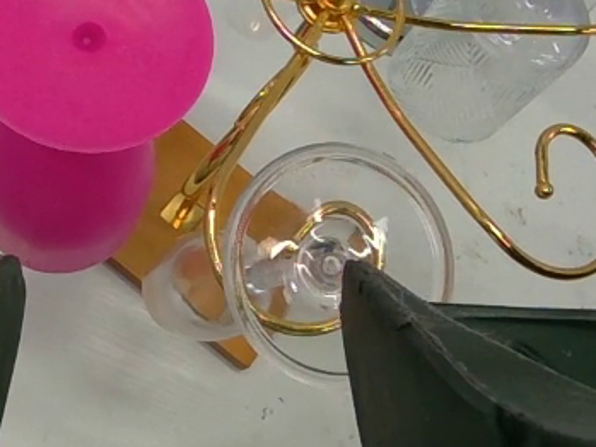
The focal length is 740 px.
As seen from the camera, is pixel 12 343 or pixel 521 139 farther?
pixel 521 139

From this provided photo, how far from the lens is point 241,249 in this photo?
20.8 cm

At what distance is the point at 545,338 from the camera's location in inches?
8.27

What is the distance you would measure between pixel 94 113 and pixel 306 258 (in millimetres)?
73

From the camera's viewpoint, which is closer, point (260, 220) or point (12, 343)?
point (12, 343)

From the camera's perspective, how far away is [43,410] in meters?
0.493

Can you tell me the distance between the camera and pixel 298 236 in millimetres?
213

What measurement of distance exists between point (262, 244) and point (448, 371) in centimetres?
12.2

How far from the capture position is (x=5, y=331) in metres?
0.132

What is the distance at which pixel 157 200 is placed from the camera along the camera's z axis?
1.777ft

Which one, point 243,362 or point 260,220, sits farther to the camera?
point 243,362

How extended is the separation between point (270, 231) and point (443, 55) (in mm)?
172

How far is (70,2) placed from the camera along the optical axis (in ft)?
0.680

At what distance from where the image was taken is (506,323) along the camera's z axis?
21.1 centimetres

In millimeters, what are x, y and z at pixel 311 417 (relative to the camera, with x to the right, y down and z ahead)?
(8, 141, 554)

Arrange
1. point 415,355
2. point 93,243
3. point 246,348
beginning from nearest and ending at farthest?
point 415,355 < point 93,243 < point 246,348

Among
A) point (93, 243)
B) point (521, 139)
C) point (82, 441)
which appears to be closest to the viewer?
point (93, 243)

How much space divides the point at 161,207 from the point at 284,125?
0.135m

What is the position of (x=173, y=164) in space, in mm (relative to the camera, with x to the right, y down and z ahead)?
(-96, -45, 554)

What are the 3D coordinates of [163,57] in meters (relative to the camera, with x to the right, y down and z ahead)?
(-0.040, -0.049, 0.214)

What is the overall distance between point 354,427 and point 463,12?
13.30 inches

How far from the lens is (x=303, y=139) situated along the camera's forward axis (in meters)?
0.617

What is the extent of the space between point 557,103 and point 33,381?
1.725ft
